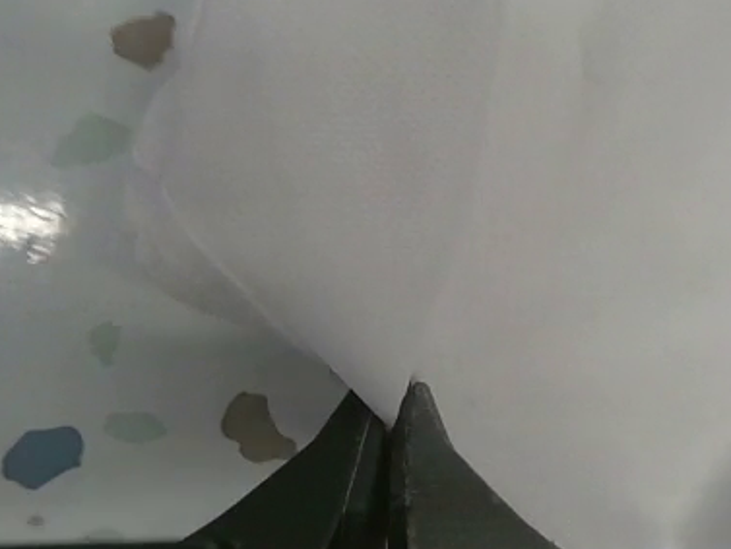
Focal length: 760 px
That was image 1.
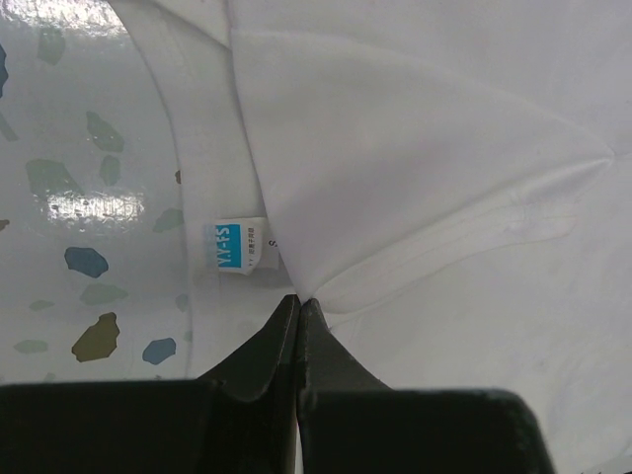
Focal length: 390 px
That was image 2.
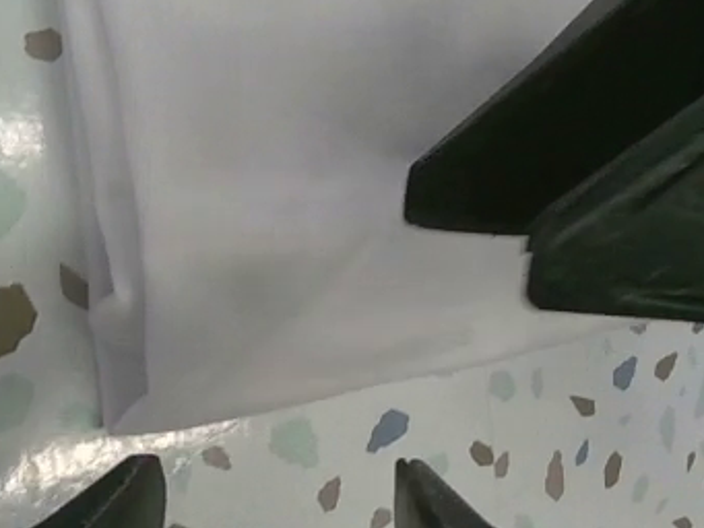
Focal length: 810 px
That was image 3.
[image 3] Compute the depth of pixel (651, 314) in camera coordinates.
~128 millimetres
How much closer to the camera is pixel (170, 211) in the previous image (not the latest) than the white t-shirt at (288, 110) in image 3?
89 millimetres
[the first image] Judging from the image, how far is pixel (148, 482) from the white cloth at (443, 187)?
~85 millimetres
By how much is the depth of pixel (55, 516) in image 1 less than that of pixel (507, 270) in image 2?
60 millimetres
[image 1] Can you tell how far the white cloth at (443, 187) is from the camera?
~153 millimetres
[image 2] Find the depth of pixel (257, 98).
~145 millimetres
